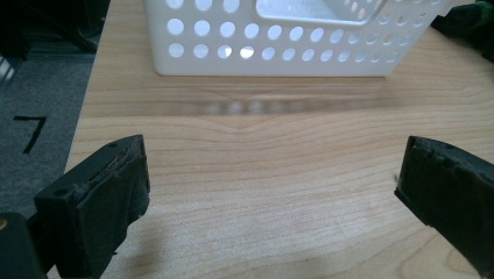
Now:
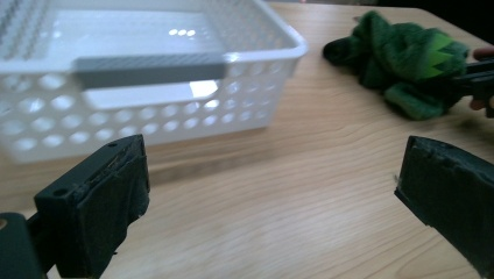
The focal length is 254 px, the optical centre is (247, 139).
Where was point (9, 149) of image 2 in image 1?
[159, 54]
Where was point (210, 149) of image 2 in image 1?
[335, 89]
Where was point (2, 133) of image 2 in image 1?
[163, 33]
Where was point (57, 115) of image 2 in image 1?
[217, 20]
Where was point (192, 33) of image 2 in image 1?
out of view
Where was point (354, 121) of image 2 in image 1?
[474, 84]
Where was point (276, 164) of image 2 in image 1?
[405, 112]
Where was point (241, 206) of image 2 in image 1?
[381, 145]
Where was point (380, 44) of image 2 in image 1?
out of view
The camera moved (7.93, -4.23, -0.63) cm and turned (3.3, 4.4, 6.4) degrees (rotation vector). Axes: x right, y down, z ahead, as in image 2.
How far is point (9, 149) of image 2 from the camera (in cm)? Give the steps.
Match in image 1: (159, 54)
Lens distortion: small
Corrected for the turn = (159, 54) rotated by (-3.3, -4.4, -6.4) degrees = (130, 79)
Disparity in x = 130 - 9 = 121 px
Pixels from centre = 130 - 247 = -117 px
Depth = (focal length · move right - pixels from centre · move ahead) / disparity = (254 · 7.93 - (-117) · (-0.63)) / 121 = (2014.22 - 73.71) / 121 = 1940.51 / 121 = 16.0 cm
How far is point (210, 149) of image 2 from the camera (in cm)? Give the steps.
Match in image 1: (335, 89)
Lens distortion: small
Corrected for the turn = (335, 89) rotated by (-3.3, -4.4, -6.4) degrees = (308, 97)
Disparity in x = 308 - 210 = 98 px
Pixels from centre = 308 - 247 = 61 px
Depth = (focal length · move right - pixels from centre · move ahead) / disparity = (254 · 7.93 - 61 · (-0.63)) / 98 = (2014.22 - (-38.43)) / 98 = 2052.65 / 98 = 20.9 cm
